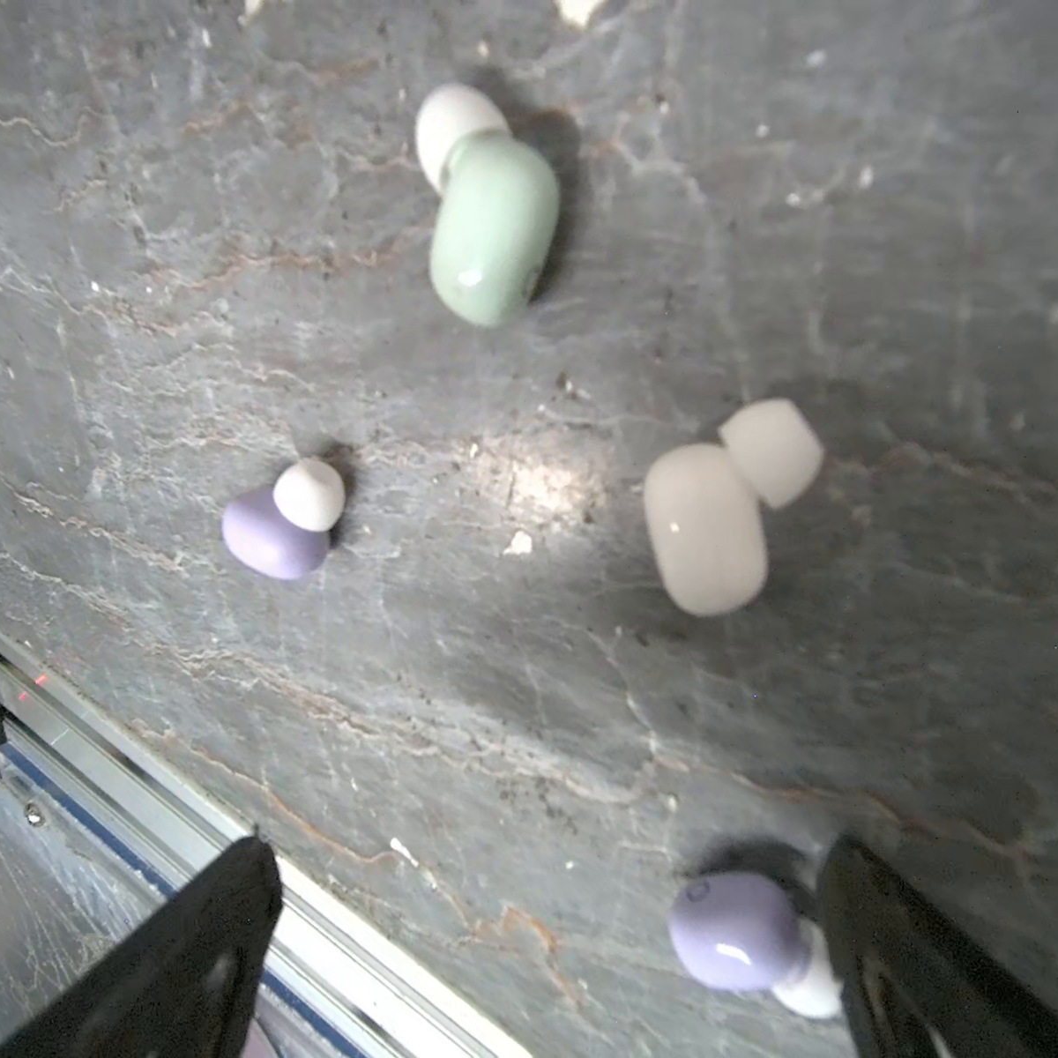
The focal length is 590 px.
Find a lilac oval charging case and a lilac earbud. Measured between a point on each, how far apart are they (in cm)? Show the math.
Lilac oval charging case: at (280, 548), depth ≈ 11.3 cm
Lilac earbud: at (744, 942), depth ≈ 9.5 cm
Difference in the image plane ≈ 10.1 cm
Depth difference = 11.3 - 9.5 = 1.8 cm
Straight-line distance = √(difference in the image plane² + depth difference²) = √(10.1² + 1.8²) = 10.3 cm
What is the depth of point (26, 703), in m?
0.23
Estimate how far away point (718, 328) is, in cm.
7.9
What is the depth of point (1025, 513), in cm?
7.0
